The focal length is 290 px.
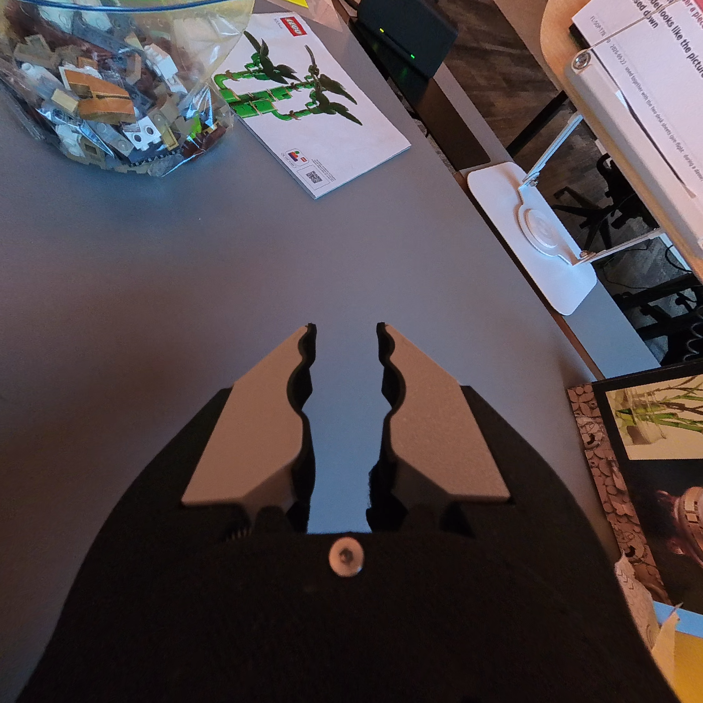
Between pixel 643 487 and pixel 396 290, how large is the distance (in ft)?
0.923

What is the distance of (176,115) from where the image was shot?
0.174 meters

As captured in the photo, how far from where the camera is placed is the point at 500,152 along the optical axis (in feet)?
1.496

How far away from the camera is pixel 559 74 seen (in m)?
0.277

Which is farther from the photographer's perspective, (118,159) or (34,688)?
(118,159)

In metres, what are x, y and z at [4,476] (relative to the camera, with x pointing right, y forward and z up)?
(-0.152, 0.130, -0.055)

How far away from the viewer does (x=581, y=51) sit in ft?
0.824

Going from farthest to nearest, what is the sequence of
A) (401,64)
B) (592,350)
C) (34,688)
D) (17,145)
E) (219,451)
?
(401,64) → (592,350) → (17,145) → (219,451) → (34,688)

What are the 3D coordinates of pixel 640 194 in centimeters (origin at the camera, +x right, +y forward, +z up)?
(26.7, 27.3, 14.5)

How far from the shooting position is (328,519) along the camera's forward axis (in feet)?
0.592

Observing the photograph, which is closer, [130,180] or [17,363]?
[17,363]

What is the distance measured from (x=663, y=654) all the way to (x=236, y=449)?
13.80 inches

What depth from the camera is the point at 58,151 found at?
183 millimetres

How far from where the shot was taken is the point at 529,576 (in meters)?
0.048

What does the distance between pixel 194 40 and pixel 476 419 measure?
0.811ft

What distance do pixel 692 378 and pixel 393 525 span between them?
10.77 inches

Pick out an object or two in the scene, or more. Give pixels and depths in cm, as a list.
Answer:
- glossy instruction booklet (315,110): 30.0 cm
- matte grey table (190,259): 19.6 cm

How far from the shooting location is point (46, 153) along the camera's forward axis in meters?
0.179
